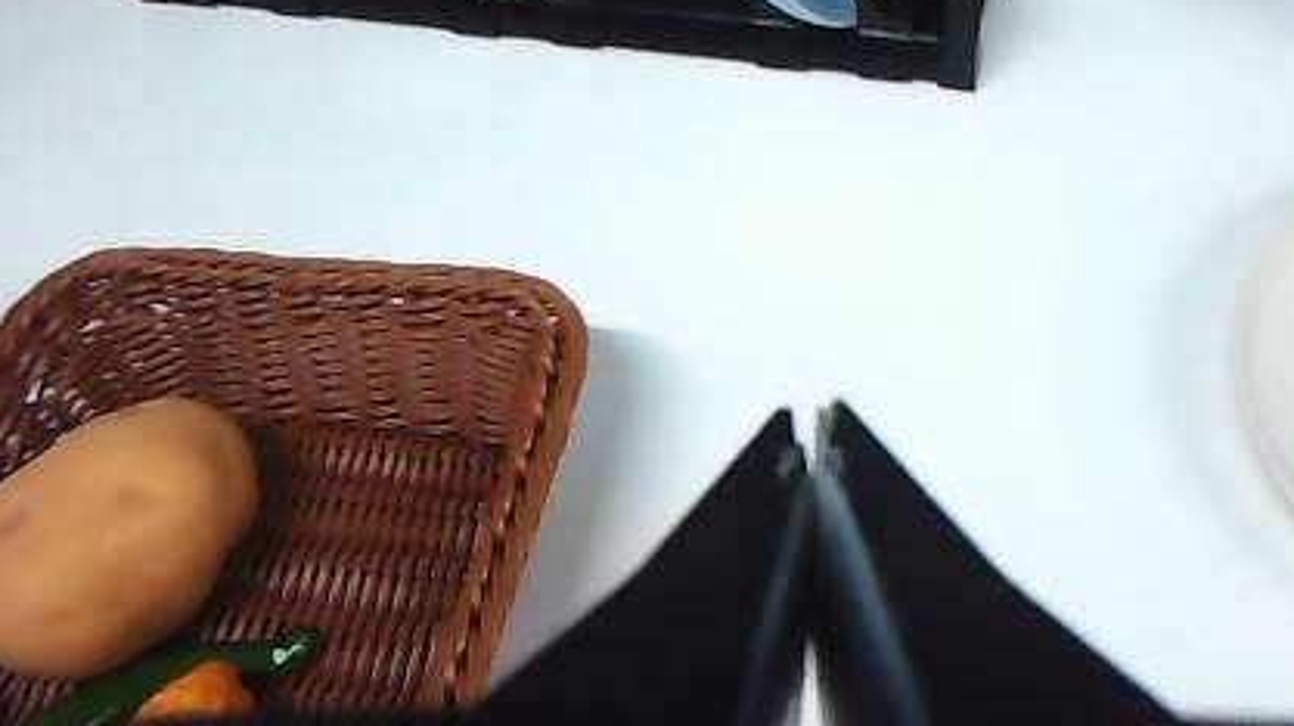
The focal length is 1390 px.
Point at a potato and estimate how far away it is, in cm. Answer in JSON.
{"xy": [94, 550], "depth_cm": 38.3}
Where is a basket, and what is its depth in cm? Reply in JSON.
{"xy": [398, 398], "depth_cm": 46.2}
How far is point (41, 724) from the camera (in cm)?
38.0
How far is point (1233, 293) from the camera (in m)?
0.498
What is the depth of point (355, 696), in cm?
40.6
